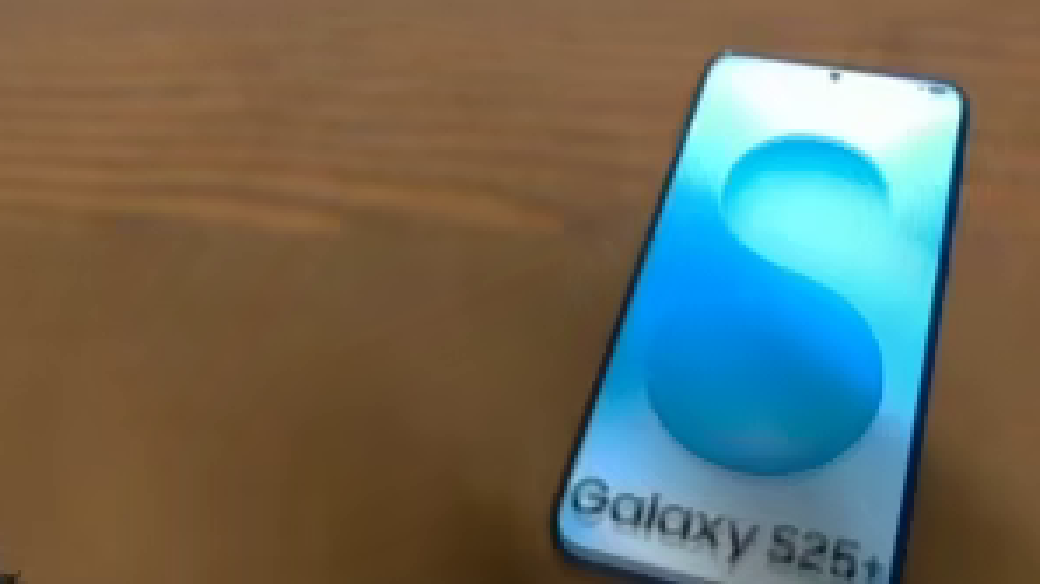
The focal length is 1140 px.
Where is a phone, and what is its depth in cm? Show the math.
Location: (740, 477)
Endpoints: (622, 312), (933, 361)
Apparent span = sqrt((933 - 622)**2 + (361 - 312)**2) = 315 px
Real span ~ 7.4 cm
Depth = focal length * real span / apparent span = 1140 * 7.4 / 315 = 26.8 cm
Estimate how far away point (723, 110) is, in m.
0.321
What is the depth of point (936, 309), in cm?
27.3
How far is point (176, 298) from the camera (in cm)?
30.6
